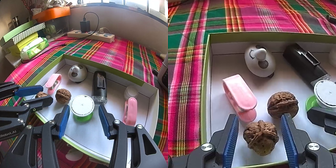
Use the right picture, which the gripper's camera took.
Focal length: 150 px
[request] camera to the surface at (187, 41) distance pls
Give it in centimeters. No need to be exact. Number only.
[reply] 21
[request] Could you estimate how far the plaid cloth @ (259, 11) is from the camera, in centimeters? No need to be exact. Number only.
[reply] 28
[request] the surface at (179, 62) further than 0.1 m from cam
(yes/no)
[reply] yes
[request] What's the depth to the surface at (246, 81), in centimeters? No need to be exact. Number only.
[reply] 18
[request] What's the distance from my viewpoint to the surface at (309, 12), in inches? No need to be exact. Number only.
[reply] 12
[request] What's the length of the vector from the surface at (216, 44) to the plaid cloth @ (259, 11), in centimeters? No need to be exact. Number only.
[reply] 15
